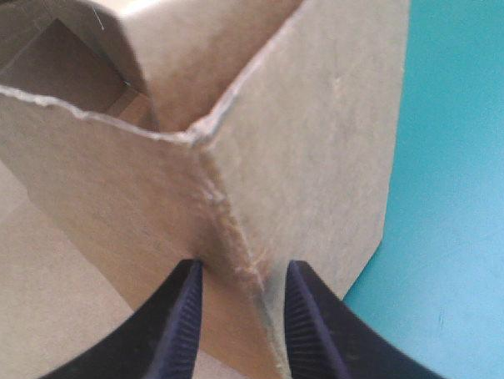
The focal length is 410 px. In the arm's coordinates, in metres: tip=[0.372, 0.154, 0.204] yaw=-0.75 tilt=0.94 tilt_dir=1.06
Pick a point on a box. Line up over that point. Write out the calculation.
Box: pixel (220, 133)
Where the gripper would land: (243, 289)
Gap right in the image ~ 0.012 m, after correcting for the viewing angle (in raw pixels, the point is left of the landing spot)
Gap up in the image ~ 0.014 m
Image right, in the arm's axes = (cos(yaw), sin(yaw)) = (cos(-0.75), sin(-0.75)) = (0.732, -0.682)
Image up, in the arm's axes = (-sin(yaw), cos(yaw)) = (0.682, 0.732)
Move = gap right * image right + gap up * image up = 0.012 * (0.732, -0.682) + 0.014 * (0.682, 0.732) = (0.018, 0.002) m
Target = tip + move = (0.372, 0.154) + (0.018, 0.002) = (0.390, 0.156) m
Length of the move = sqrt(0.018**2 + 0.002**2) = 0.018 m
Lined up to begin with (within 0.02 m)? 0.018 < 0.02, so yes
